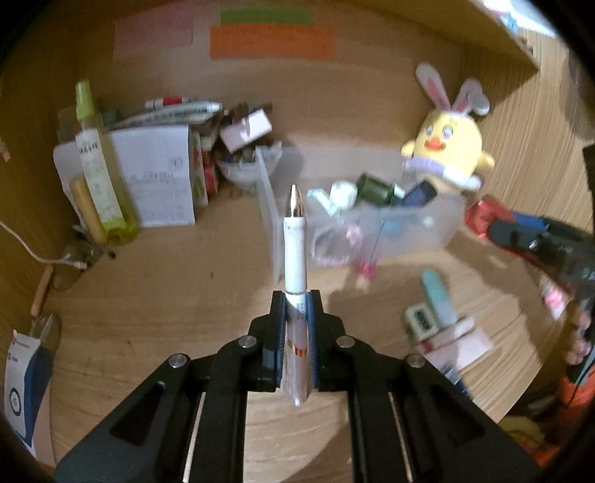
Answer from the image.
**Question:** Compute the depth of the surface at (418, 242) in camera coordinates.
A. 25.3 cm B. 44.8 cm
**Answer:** A

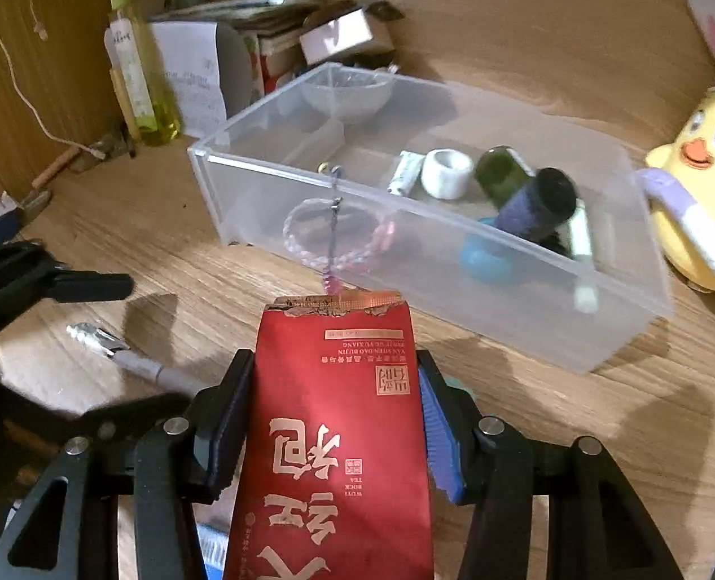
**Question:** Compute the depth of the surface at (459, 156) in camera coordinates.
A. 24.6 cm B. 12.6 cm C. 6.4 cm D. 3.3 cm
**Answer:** A

